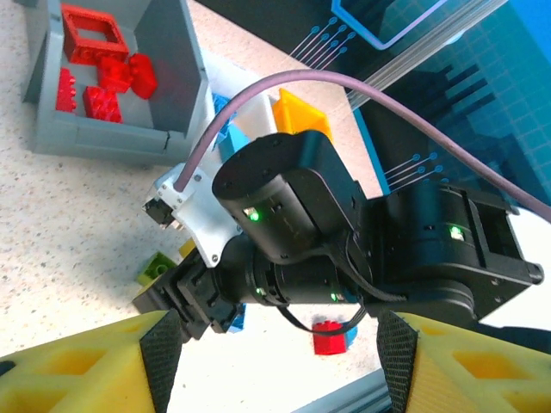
The distance from the camera to pixel <119, 169> is 38 centimeters.
The distance from pixel <108, 354> to pixel <119, 169> is 35 centimeters.
Pixel <379, 169> and pixel <246, 391> differ in depth, and the closer of them is pixel <246, 391>.
Going straight from pixel <514, 119> to pixel <379, 169> covers 32 centimeters.
The image puts pixel <158, 243> at a depth of 38 centimeters.
Seen from the camera, pixel <514, 119> lies further off than pixel <108, 354> by about 65 centimeters.
The depth of pixel <207, 204> is 26 centimeters.
